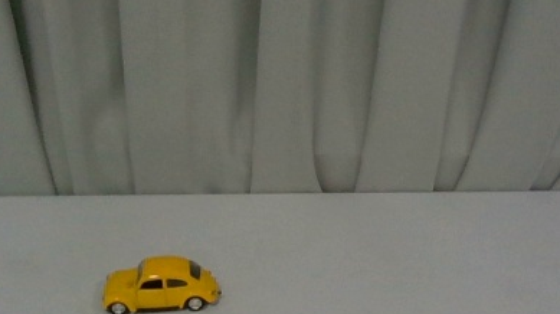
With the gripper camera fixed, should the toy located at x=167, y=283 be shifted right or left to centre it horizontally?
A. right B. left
A. right
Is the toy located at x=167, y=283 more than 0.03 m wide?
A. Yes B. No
A. Yes
